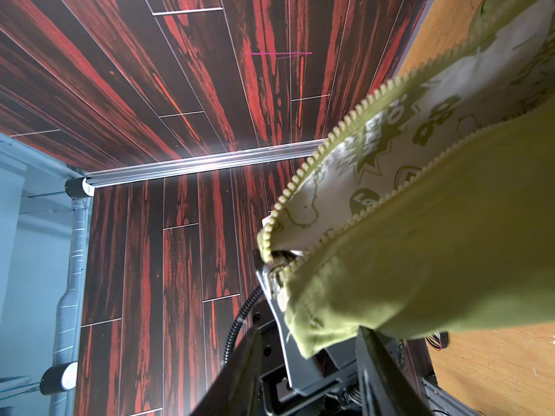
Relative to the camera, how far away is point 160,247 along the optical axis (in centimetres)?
78.6

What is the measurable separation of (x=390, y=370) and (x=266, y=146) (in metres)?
0.802

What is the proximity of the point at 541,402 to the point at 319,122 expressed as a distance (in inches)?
28.58

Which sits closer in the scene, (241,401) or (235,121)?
(241,401)

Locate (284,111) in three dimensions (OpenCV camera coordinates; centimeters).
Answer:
(2.4, -25.8, 66.0)

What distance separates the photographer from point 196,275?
75.3cm

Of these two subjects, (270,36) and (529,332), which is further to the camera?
(270,36)

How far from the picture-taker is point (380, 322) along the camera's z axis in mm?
86

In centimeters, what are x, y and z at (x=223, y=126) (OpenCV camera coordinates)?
(-14.8, -22.1, 69.1)

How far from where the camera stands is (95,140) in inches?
27.10

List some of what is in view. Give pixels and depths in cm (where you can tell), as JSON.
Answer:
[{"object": "slider", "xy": [275, 268], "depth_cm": 10.8}, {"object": "zipper teeth", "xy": [326, 144]}]

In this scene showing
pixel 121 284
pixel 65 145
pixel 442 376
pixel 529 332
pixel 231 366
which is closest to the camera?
pixel 231 366

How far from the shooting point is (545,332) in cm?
27.6

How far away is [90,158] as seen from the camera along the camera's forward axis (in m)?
0.765

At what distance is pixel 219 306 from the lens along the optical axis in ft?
2.371

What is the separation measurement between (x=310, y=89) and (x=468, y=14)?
1.110ft

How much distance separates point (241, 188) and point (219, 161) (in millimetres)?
119

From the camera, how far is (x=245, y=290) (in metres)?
0.731
